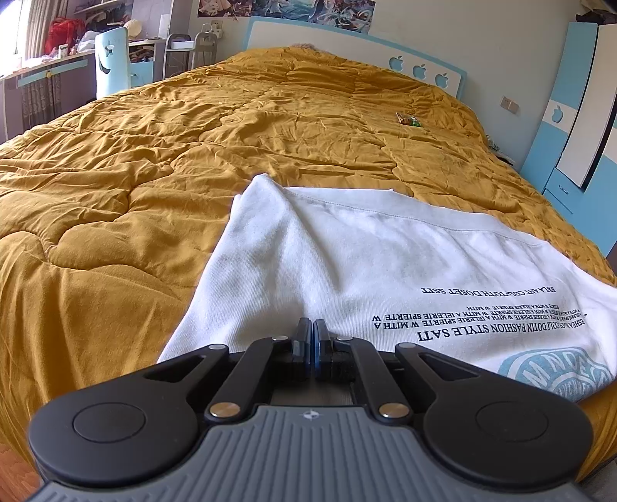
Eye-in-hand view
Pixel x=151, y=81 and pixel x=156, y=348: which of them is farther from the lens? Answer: Pixel x=151, y=81
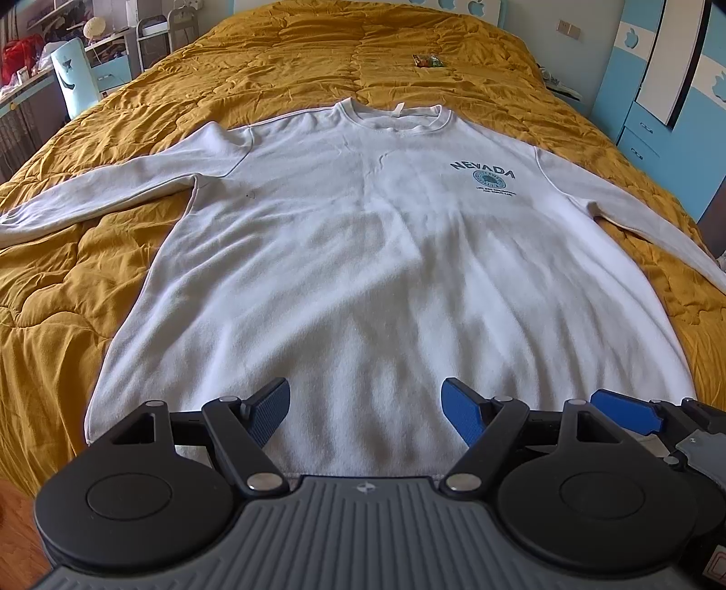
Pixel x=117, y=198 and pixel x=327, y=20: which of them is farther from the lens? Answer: Pixel x=327, y=20
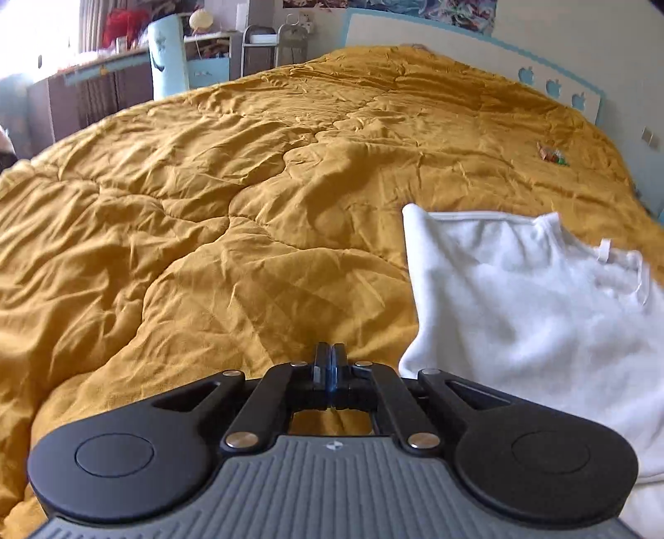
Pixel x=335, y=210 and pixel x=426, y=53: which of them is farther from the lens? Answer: Pixel x=426, y=53
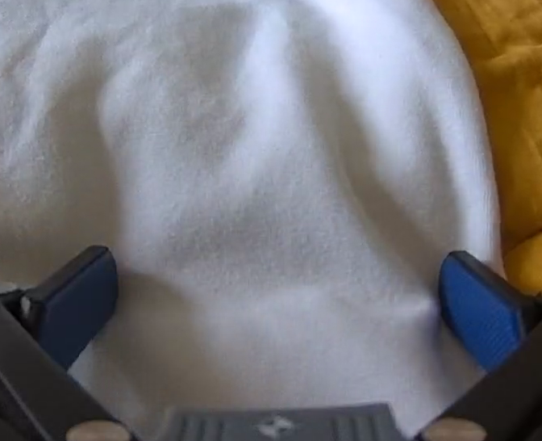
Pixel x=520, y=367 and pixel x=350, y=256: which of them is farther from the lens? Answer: Pixel x=350, y=256
